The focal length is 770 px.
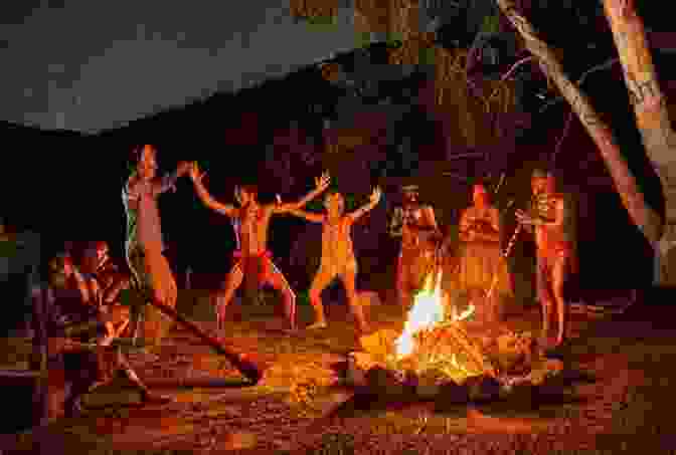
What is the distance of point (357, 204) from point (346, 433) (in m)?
9.94

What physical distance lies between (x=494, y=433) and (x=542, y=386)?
1.05 meters

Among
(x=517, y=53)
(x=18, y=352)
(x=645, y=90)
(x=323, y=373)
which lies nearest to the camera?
(x=323, y=373)

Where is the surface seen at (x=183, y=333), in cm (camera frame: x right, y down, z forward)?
(-201, 139, 1006)

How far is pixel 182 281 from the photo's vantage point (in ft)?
55.5

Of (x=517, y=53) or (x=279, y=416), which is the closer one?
(x=279, y=416)

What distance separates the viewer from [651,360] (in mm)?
8102

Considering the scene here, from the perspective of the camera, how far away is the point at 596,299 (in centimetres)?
1201

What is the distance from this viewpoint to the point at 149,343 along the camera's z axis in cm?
930

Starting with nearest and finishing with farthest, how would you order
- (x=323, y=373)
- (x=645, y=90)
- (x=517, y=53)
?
(x=323, y=373) < (x=645, y=90) < (x=517, y=53)

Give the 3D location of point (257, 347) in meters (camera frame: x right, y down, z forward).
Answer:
(-0.97, 1.44, 9.30)

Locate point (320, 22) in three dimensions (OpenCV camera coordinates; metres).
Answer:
(-0.28, -3.25, 12.25)

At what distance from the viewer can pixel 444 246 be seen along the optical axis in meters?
12.7

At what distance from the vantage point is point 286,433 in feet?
20.2

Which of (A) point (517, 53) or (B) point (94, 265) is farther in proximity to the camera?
(A) point (517, 53)

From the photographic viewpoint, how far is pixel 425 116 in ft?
55.6

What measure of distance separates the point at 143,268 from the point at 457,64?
629 cm

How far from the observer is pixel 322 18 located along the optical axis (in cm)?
1220

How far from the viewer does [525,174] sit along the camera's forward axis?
1465cm

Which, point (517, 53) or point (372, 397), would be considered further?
point (517, 53)

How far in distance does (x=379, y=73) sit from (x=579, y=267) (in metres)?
6.11

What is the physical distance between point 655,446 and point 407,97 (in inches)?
485

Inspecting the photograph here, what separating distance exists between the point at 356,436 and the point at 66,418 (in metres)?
2.50
